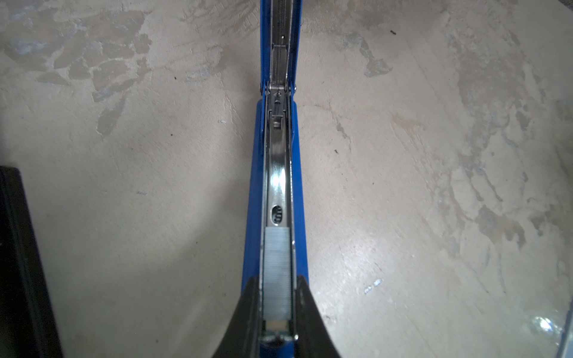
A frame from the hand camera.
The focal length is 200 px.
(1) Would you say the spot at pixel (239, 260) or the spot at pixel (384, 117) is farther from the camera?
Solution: the spot at pixel (384, 117)
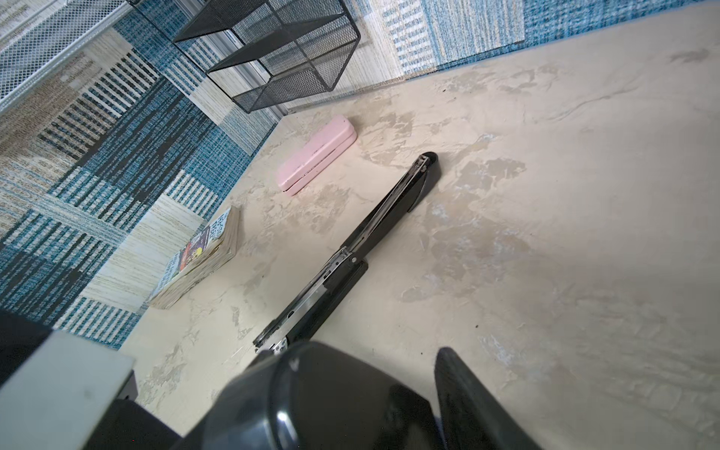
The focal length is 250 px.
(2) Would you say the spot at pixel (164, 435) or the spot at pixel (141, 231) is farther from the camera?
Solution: the spot at pixel (141, 231)
